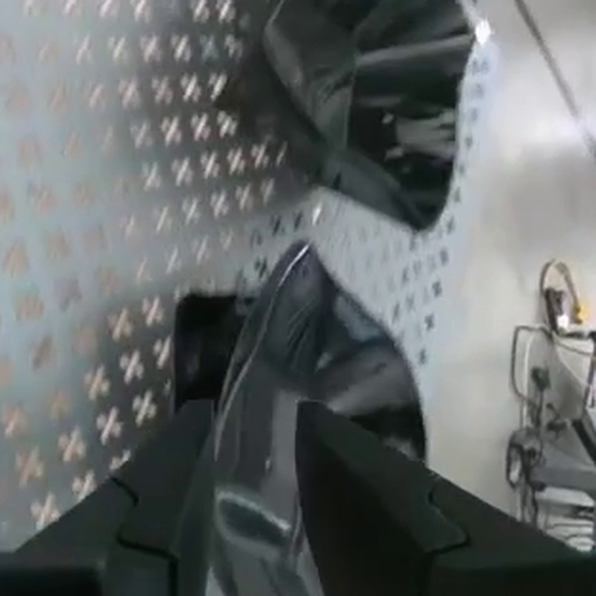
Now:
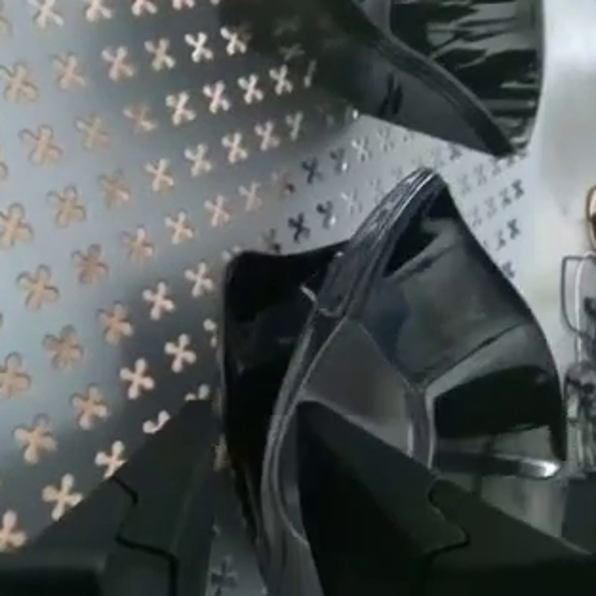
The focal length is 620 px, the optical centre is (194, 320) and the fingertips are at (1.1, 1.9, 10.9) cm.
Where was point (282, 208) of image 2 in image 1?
[251, 253]
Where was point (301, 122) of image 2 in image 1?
[273, 187]
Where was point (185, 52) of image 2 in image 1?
[190, 130]
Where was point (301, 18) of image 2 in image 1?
[274, 112]
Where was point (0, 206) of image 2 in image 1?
[8, 240]
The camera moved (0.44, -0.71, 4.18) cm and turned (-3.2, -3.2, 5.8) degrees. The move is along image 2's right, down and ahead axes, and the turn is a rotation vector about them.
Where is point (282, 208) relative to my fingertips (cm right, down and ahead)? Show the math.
In image 1: (251, 253)
Lens distortion: small
With the camera's turn undone = (251, 253) rotated by (3.2, 3.2, -5.8) degrees = (278, 210)
Shift in x = 278 - 282 = -4 px, too small to triangulate
Estimated depth ≈ 14.5 cm
Right of the camera = (x - centre x) × depth / focal length = (282 - 194) × 14.5 / 620 = 2.1 cm
Down from the camera = (y - centre y) × depth / focal length = (208 - 320) × 14.5 / 620 = -2.6 cm
Offset = (right, down, depth) - fingertips = (2.1, -2.6, 14.5) - (1.1, 1.9, 10.9) = (1.0, -4.5, 3.6) cm
Between the fingers? no
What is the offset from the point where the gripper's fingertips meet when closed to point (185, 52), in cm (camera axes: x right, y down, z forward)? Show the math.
In image 1: (190, 130)
Lens distortion: small
With the camera's turn undone = (190, 130) rotated by (3.2, 3.2, -5.8) degrees = (204, 91)
Shift in y = 91 - 52 = 39 px
Pixels from centre = 91 - 320 = -229 px
Depth = (focal length × move down - pixels from centre × move ahead) / shift = (620 × (-0.71) - (-229) × 4.18) / 39 = (-440.2 - (-957.22)) / 39 = 517.02 / 39 = 13.3 cm
Right of the camera = (x - centre x) × depth / focal length = (185 - 194) × 13.3 / 620 = -0.2 cm
Down from the camera = (y - centre y) × depth / focal length = (52 - 320) × 13.3 / 620 = -5.7 cm
Offset = (right, down, depth) - fingertips = (-0.2, -5.7, 13.3) - (1.1, 1.9, 10.9) = (-1.3, -7.6, 2.4) cm
Between the fingers? no
